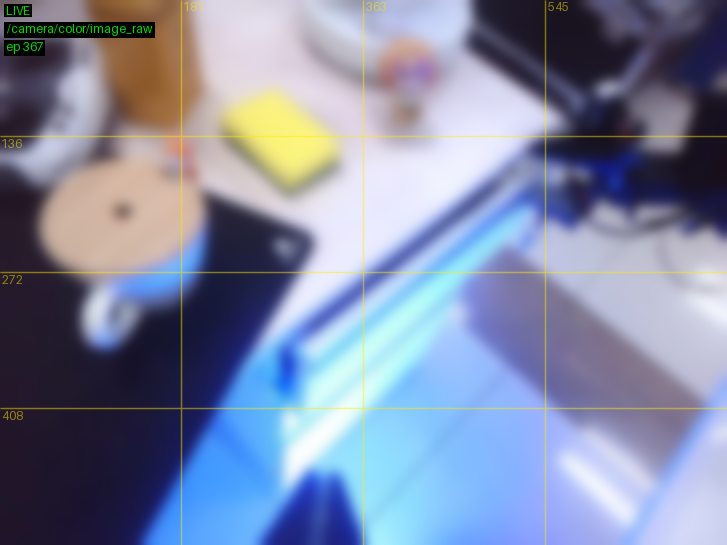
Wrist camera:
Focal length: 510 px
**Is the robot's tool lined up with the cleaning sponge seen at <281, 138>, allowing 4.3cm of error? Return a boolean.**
false

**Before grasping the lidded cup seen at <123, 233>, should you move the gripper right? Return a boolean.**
false

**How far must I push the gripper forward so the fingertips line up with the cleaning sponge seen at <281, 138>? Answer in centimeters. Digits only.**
41.8

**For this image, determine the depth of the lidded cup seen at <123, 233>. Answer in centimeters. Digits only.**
34.2

